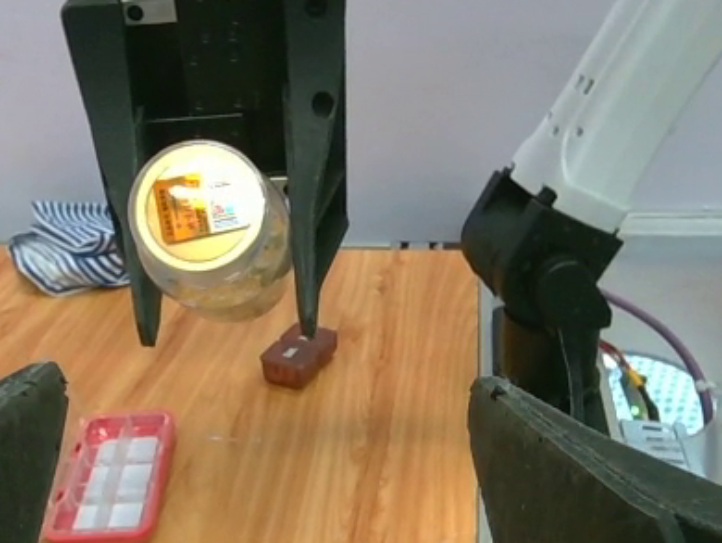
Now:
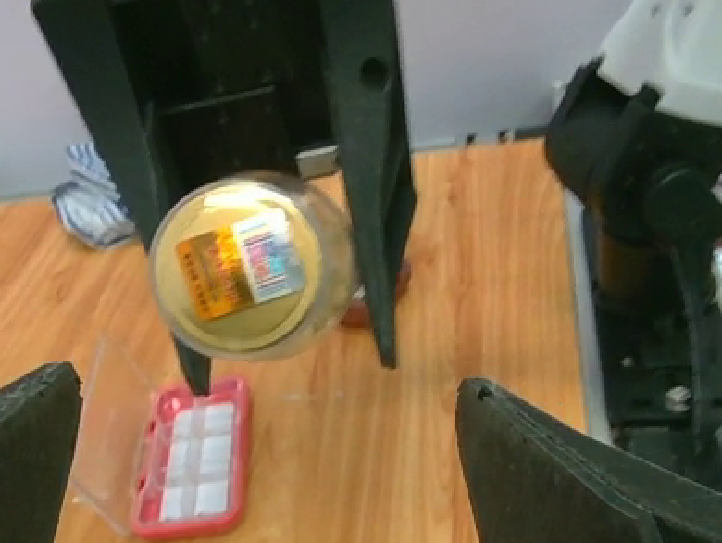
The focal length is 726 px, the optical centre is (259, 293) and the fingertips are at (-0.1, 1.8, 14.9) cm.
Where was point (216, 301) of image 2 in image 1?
[180, 228]
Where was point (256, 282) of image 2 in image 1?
[213, 217]
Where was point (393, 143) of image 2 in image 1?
[332, 162]
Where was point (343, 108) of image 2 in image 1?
[295, 126]
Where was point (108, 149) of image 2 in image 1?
[103, 135]
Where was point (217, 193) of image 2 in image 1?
[191, 149]
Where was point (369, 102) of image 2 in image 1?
[316, 124]
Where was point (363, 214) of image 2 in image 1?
[301, 208]
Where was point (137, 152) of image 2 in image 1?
[126, 140]
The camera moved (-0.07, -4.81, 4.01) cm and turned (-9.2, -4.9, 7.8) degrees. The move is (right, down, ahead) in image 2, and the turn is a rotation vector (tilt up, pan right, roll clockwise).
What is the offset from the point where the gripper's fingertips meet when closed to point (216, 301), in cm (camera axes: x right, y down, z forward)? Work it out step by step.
In image 1: (180, 228)
Lens distortion: small
Without the rotation = (180, 228) rotated by (9.2, 4.9, -7.8) degrees = (225, 116)
Parallax in y = 116 - 301 = -185 px
Pixels from centre = 116 - 293 = -177 px
Depth = (focal length * move down - pixels from centre * move ahead) / parallax = (726 * (-4.81) - (-177) * 4.01) / (-185) = (-3492.06 - (-709.77)) / (-185) = -2782.29 / (-185) = 15.0 cm
Right of the camera = (x - centre x) * depth / focal length = (216 - 259) * 15.0 / 726 = -0.9 cm
Down from the camera = (y - centre y) * depth / focal length = (301 - 293) * 15.0 / 726 = 0.2 cm
From the fingertips = (right, down, depth) - fingertips = (-0.9, 0.2, 15.0) - (-0.1, 1.8, 14.9) = (-0.8, -1.6, 0.1) cm
Would closing now pinch that exact spot? maybe
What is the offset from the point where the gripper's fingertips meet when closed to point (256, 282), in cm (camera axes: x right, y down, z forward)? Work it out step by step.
In image 1: (213, 217)
Lens distortion: small
Without the rotation = (213, 217) rotated by (9.2, 4.9, -7.8) degrees = (256, 100)
Parallax in y = 100 - 282 = -182 px
Pixels from centre = 100 - 293 = -193 px
Depth = (focal length * move down - pixels from centre * move ahead) / parallax = (726 * (-4.81) - (-193) * 4.01) / (-182) = (-3492.06 - (-773.93)) / (-182) = -2718.13 / (-182) = 14.9 cm
Right of the camera = (x - centre x) * depth / focal length = (256 - 259) * 14.9 / 726 = -0.1 cm
Down from the camera = (y - centre y) * depth / focal length = (282 - 293) * 14.9 / 726 = -0.2 cm
From the fingertips = (right, down, depth) - fingertips = (-0.1, -0.2, 14.9) - (-0.1, 1.8, 14.9) = (0.0, -2.0, 0.0) cm
Would closing now pinch that exact spot? no
